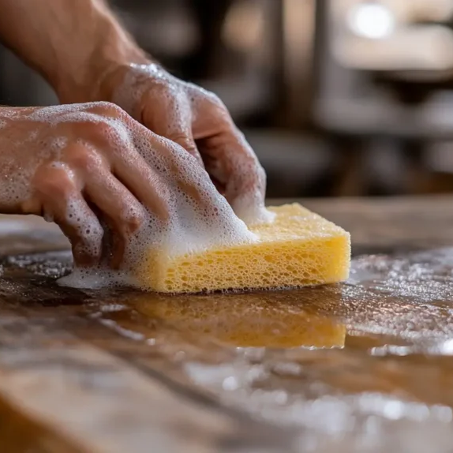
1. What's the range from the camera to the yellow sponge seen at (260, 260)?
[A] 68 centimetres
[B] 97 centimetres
[A]
